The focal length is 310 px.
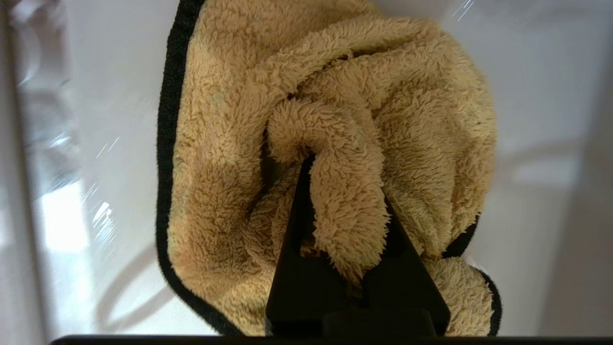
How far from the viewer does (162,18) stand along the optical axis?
122mm

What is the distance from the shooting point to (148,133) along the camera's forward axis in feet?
0.441

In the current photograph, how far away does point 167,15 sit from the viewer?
0.399ft
